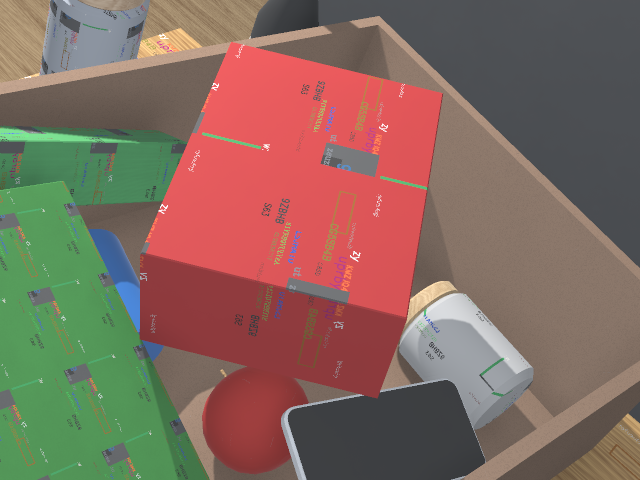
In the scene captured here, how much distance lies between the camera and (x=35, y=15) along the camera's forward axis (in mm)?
2412

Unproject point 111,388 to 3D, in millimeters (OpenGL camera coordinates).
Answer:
(-128, -91, -573)

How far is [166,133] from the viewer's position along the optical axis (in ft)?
2.542

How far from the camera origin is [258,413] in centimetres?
63.7

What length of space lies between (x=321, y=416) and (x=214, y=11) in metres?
2.212

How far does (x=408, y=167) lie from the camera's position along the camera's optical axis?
24.34 inches

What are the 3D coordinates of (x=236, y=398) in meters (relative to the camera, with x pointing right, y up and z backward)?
(-0.058, -0.109, -0.643)

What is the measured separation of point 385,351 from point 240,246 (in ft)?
0.354

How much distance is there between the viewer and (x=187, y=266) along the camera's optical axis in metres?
0.539

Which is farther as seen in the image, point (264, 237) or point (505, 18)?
point (505, 18)

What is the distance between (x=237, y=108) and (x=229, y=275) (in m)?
0.144

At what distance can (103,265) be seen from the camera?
61.5 centimetres

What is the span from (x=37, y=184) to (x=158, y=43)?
420 mm

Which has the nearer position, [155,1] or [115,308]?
[115,308]

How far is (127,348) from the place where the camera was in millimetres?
595

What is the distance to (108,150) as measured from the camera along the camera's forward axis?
67.3 centimetres

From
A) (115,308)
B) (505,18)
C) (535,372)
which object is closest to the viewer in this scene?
(115,308)
